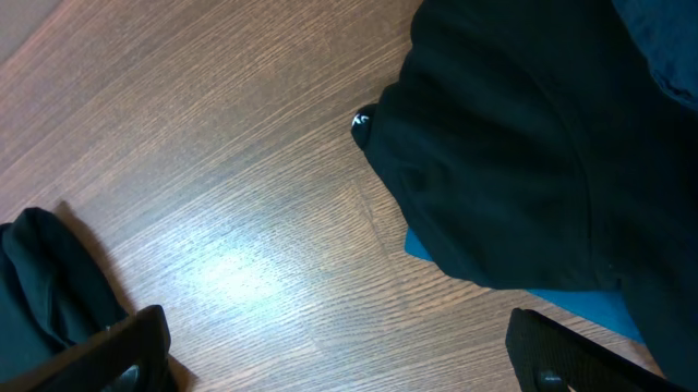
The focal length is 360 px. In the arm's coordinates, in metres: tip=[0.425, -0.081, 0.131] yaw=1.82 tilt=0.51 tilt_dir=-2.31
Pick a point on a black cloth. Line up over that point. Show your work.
Black cloth: pixel (59, 305)
Going straight down, the gripper lands at: (409, 249)
Gap right in the image ≈ -0.307 m
Gap up in the image ≈ -0.067 m
Image right, in the arm's axes = (cos(yaw), sin(yaw)) = (cos(1.82), sin(1.82)) = (-0.247, 0.969)
Image up, in the arm's axes = (-sin(yaw), cos(yaw)) = (-0.969, -0.247)
Move = gap right * image right + gap up * image up = -0.307 * (-0.247, 0.969) + (-0.067) * (-0.969, -0.247) = (0.141, -0.281) m
New position = tip + move = (0.425, -0.081) + (0.141, -0.281) = (0.566, -0.362) m
Length of the move = sqrt(0.141^2 + (-0.281)^2) = 0.314 m
Lined up before the move (within 0.02 m)? 0.314 >= 0.02, so no
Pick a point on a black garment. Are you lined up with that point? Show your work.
Black garment: pixel (527, 141)
Going straight down, the gripper lands at: (409, 249)
Gap right in the image ≈ 0.064 m
Gap up in the image ≈ 0.064 m
Image right, in the arm's axes = (cos(yaw), sin(yaw)) = (cos(1.82), sin(1.82)) = (-0.247, 0.969)
Image up, in the arm's axes = (-sin(yaw), cos(yaw)) = (-0.969, -0.247)
Move = gap right * image right + gap up * image up = 0.064 * (-0.247, 0.969) + 0.064 * (-0.969, -0.247) = (-0.078, 0.046) m
New position = tip + move = (0.425, -0.081) + (-0.078, 0.046) = (0.347, -0.035) m
Length of the move = sqrt((-0.078)^2 + 0.046^2) = 0.091 m
Lined up (within 0.02 m)? 0.091 >= 0.02, so no
